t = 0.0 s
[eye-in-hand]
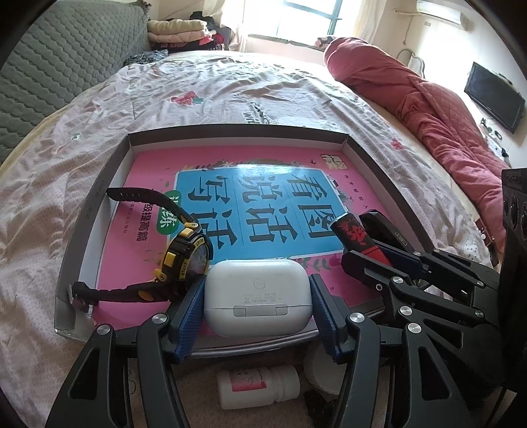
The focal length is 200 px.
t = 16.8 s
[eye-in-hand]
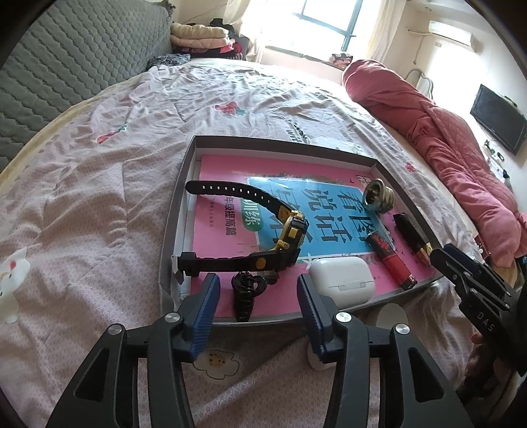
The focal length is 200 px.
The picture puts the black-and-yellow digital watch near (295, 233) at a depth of 14.1 cm.
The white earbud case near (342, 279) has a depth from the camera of 14.6 cm.
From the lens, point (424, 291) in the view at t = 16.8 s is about 17.5 cm away.
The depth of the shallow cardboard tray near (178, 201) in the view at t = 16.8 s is 17.1 cm.
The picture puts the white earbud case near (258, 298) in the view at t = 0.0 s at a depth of 9.8 cm.
